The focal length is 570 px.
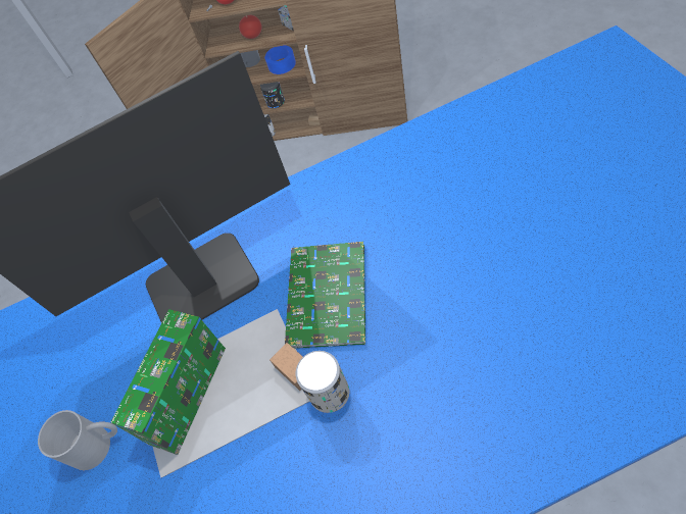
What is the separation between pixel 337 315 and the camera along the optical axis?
3.578 feet

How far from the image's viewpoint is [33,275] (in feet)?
3.135

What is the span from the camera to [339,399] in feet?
3.182

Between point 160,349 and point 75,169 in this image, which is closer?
point 75,169

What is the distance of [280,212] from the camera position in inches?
50.05

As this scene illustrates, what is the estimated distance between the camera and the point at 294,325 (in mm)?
1094

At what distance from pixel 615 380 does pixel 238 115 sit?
76.3 cm

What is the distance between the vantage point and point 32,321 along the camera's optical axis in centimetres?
122.5

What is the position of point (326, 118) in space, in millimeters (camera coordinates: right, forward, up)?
(-70, 2322, 564)

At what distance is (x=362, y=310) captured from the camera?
3.567 feet

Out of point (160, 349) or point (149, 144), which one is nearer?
point (149, 144)

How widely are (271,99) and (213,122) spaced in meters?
1.401

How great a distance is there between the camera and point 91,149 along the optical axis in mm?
847

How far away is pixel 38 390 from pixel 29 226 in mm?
419

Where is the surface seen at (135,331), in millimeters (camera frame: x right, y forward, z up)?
(-432, 1166, -156)

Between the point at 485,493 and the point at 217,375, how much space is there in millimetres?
514

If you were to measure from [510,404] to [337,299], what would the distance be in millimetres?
365

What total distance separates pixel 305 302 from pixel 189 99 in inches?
17.51

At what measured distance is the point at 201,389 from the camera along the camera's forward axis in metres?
1.045

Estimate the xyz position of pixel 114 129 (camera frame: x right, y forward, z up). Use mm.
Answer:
(-344, 844, 193)
